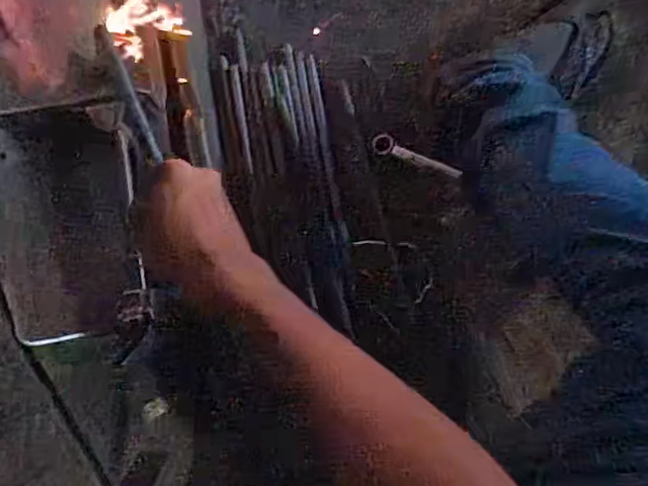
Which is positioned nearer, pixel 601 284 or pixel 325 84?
pixel 601 284

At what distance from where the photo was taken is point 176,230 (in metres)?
0.413

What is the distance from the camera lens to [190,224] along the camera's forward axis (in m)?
0.406

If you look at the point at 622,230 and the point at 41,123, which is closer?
the point at 622,230

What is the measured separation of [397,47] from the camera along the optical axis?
0.756m

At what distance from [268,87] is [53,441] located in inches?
19.74

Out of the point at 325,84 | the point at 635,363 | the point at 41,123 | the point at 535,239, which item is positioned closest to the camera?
the point at 635,363

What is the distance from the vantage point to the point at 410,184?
72.7cm

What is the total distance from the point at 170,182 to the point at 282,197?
352 millimetres

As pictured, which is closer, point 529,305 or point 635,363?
point 635,363

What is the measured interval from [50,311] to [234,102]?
338mm

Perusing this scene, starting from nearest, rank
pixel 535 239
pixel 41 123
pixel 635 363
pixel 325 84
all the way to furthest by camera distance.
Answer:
pixel 635 363
pixel 535 239
pixel 41 123
pixel 325 84

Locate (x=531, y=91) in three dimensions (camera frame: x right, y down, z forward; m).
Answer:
(0.224, -0.165, 0.663)

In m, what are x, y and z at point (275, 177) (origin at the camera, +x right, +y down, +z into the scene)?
(-0.061, -0.084, 0.762)

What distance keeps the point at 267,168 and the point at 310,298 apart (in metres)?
0.171

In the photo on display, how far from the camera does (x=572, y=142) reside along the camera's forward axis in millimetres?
607

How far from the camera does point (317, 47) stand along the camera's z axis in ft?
2.531

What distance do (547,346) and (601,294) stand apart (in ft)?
0.275

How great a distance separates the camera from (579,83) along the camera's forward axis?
632 mm

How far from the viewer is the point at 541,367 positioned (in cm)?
60.6

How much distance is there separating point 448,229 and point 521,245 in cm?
9.1

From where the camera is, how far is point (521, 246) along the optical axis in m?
0.636

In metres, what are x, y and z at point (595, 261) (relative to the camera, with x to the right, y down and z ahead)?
(0.246, 0.016, 0.560)
